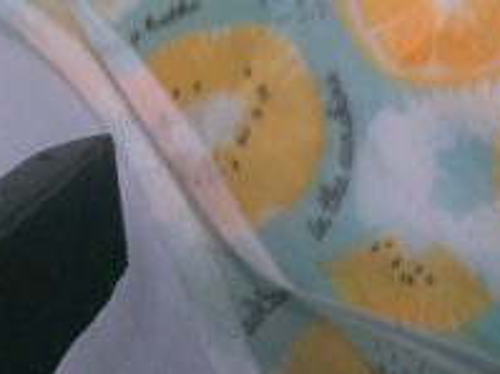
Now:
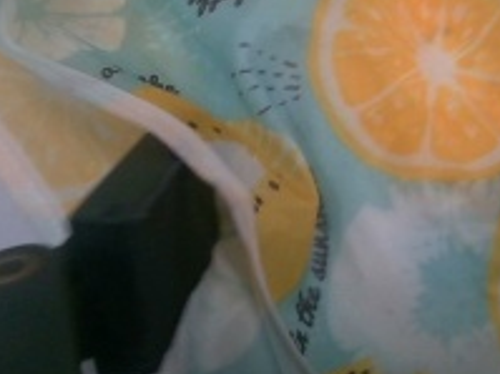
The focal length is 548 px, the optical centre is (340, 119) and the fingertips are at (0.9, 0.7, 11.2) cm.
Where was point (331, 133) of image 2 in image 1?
[353, 48]
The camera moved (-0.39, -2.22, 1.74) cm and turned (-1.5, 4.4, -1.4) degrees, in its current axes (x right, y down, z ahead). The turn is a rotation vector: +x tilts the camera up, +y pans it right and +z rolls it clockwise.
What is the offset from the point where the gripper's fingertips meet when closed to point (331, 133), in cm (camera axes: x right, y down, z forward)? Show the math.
Match in image 1: (353, 48)
Lens distortion: small
With the camera's turn undone = (353, 48) rotated by (1.5, -4.4, 1.4) degrees = (313, 33)
Disparity in y = 33 - 133 = -100 px
Pixels from centre = 33 - 119 = -86 px
Depth = (focal length * move down - pixels from centre * move ahead) / disparity = (548 * (-2.22) - (-86) * 1.74) / (-100) = (-1216.56 - (-149.64)) / (-100) = -1066.92 / (-100) = 10.7 cm
Right of the camera = (x - centre x) * depth / focal length = (331 - 340) * 10.7 / 548 = -0.2 cm
Down from the camera = (y - centre y) * depth / focal length = (133 - 119) * 10.7 / 548 = 0.3 cm
Offset = (right, down, depth) - fingertips = (-0.2, 0.3, 10.7) - (0.9, 0.7, 11.2) = (-1.1, -0.4, -0.5) cm
Between the fingers? yes
